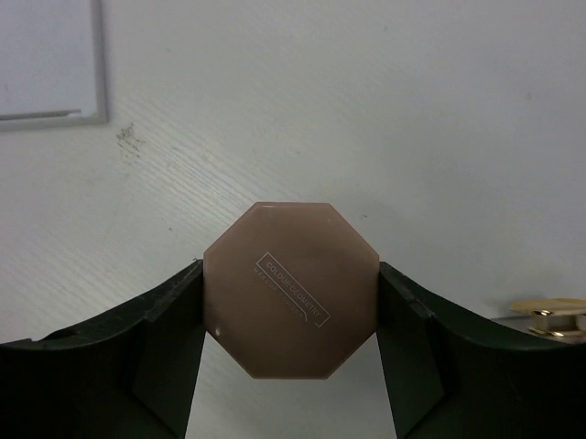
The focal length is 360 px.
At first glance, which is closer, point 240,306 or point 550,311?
point 240,306

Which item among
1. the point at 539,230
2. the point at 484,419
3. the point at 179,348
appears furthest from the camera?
the point at 539,230

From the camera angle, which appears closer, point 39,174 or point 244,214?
point 244,214

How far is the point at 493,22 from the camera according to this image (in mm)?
225

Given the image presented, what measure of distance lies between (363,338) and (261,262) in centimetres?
4.4

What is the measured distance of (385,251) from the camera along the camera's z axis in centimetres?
21.0

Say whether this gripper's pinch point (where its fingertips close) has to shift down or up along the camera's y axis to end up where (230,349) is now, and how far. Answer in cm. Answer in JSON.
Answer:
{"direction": "down", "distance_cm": 2.4}

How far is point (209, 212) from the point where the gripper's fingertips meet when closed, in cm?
7.5

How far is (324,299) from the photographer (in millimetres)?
123

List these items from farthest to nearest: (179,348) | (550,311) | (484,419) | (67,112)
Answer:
(67,112), (550,311), (179,348), (484,419)

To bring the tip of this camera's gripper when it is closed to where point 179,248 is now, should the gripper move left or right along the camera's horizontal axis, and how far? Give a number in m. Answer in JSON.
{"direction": "left", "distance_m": 0.061}

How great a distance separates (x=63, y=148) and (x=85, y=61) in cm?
4.9

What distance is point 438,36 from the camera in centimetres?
22.1

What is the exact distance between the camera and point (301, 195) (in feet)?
0.683

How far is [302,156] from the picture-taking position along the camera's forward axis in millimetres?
210

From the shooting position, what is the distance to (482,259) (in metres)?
0.214

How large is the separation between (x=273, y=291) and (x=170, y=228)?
0.332 feet

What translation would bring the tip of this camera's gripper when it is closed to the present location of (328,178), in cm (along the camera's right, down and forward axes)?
(2.2, -4.4, 6.1)

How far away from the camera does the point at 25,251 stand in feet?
0.638

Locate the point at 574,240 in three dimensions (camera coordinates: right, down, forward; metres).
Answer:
(0.175, 0.014, 0.219)

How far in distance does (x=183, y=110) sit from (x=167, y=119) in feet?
0.035

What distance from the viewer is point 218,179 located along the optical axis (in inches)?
8.07

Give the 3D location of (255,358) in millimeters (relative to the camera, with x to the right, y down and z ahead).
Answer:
(-11, 48, 122)

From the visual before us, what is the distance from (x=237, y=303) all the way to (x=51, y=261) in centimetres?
13.4

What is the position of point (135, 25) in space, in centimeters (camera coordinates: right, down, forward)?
(-9.0, -11.2, 20.7)

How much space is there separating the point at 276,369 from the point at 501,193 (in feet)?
0.581

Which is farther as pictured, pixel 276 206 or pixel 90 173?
pixel 90 173
